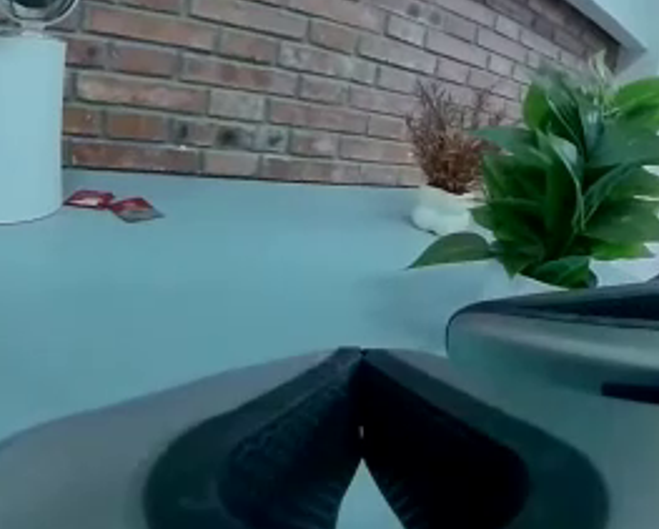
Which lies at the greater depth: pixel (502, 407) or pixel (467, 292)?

Pixel (467, 292)

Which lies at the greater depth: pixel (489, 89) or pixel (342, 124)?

Pixel (489, 89)

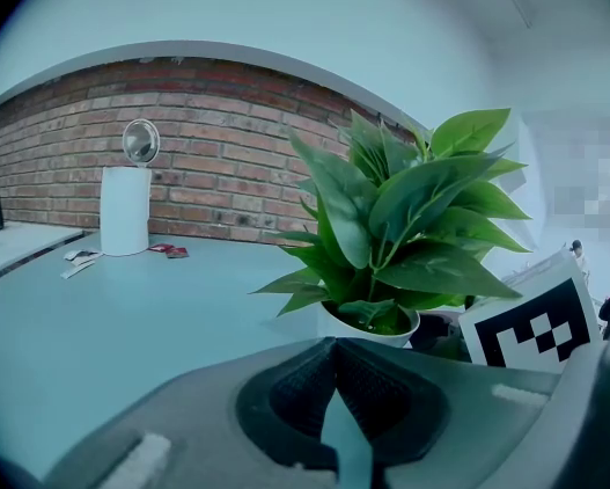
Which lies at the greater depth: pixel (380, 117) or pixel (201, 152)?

Pixel (380, 117)

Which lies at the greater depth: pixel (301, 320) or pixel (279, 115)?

Pixel (279, 115)

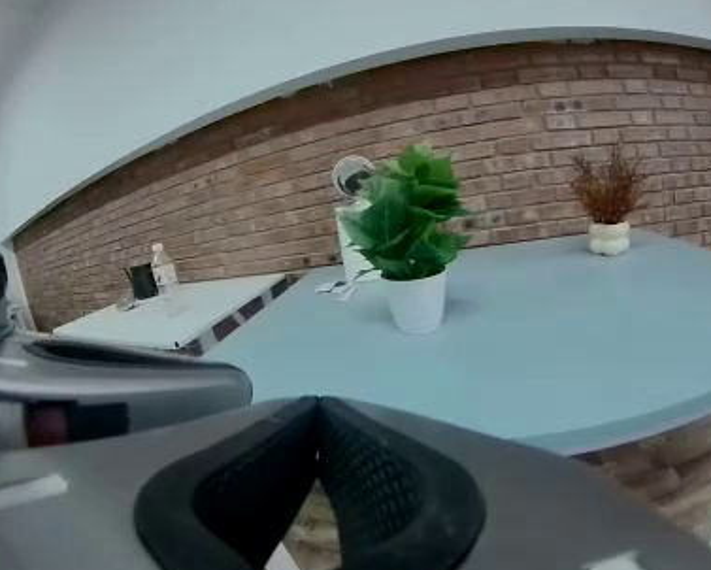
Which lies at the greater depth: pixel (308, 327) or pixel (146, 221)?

Pixel (146, 221)

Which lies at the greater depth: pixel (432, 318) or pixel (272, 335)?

Pixel (272, 335)

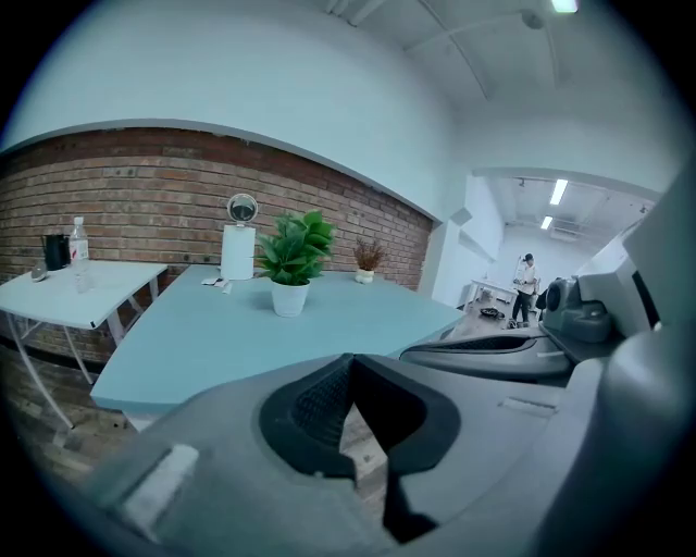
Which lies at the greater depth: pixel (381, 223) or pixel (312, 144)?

Pixel (381, 223)

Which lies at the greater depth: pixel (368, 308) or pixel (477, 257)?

Pixel (477, 257)

